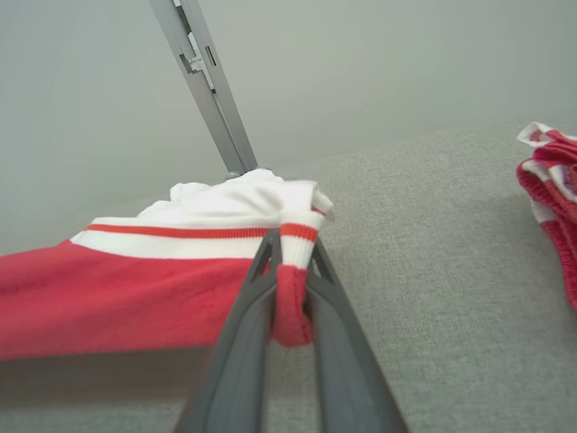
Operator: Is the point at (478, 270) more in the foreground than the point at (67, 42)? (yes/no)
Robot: yes
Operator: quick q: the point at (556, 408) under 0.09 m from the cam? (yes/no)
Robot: no
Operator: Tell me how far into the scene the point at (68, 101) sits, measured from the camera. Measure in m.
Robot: Maybe 0.615 m.
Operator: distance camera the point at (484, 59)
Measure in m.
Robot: Maybe 0.533 m.
